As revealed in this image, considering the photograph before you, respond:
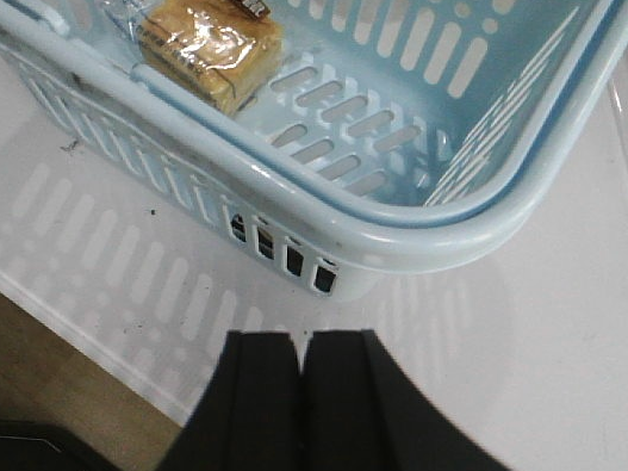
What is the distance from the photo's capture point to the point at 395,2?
37.4cm

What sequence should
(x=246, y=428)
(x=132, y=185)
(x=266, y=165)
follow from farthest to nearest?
(x=132, y=185)
(x=266, y=165)
(x=246, y=428)

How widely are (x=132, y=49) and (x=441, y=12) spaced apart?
21.9cm

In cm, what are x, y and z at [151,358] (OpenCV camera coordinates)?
(-9.7, 7.3, 35.0)

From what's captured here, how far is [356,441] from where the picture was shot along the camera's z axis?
8.3 cm

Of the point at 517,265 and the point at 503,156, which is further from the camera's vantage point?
the point at 517,265

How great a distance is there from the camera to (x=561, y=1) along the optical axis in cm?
29.7

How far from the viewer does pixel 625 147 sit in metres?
0.44

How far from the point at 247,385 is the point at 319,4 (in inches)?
14.47

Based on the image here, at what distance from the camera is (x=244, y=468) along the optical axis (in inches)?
3.00

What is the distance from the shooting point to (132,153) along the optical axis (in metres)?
0.34

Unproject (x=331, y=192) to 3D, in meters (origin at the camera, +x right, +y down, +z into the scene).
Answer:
(0.006, -0.014, 0.190)

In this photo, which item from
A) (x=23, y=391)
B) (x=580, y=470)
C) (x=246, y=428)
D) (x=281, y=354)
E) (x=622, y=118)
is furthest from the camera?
(x=23, y=391)

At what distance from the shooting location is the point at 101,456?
1023 millimetres

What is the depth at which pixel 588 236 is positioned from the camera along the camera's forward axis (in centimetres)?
40.8

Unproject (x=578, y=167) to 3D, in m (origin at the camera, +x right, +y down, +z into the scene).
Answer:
(0.188, -0.049, 0.428)

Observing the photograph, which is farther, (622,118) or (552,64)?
(622,118)

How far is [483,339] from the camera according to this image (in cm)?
37.4

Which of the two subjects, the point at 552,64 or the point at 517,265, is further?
the point at 517,265

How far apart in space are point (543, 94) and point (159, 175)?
0.22 m

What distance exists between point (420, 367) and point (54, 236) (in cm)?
24.4

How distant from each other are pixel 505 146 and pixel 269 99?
0.765 feet

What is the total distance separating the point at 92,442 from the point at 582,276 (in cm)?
91.1
